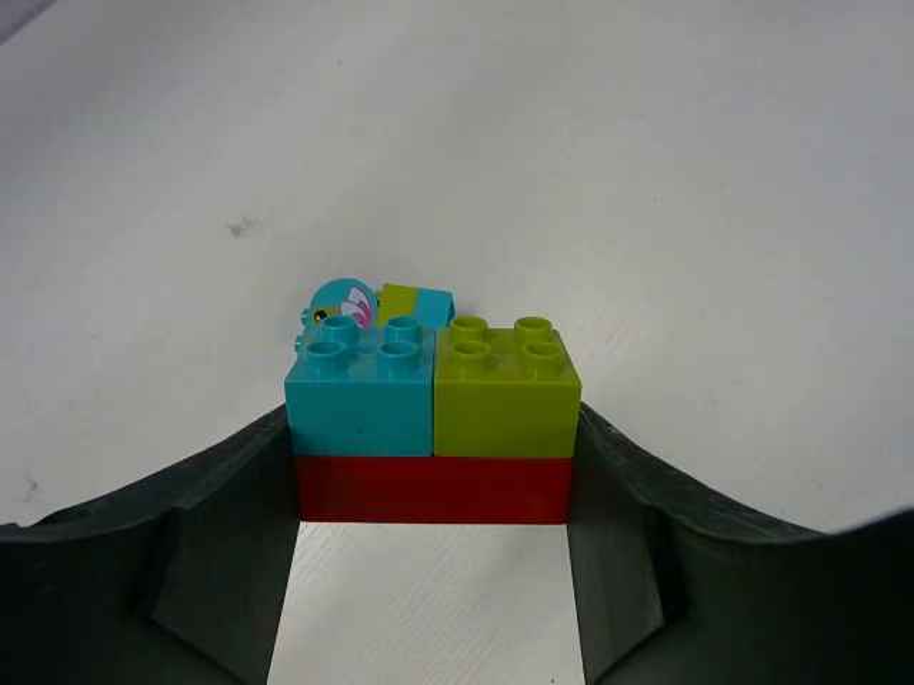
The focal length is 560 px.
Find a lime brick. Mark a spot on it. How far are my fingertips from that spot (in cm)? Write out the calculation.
Where the fingertips would meet: pixel (430, 415), depth ≈ 14.9 cm
Lime brick: pixel (506, 381), depth ≈ 11.7 cm
Ahead = object depth − fingertip depth = 11.7 − 14.9 = -3.2 cm
Right of the fingertips ≈ 1.7 cm
Down from the fingertips ≈ -1.1 cm
Total distance = √(ahead² + right² + down²) = √((-3.2)² + 1.7² + (-1.1)²) = 3.8 cm
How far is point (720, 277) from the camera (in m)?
0.327
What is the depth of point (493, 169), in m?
0.356
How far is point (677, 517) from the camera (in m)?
0.074
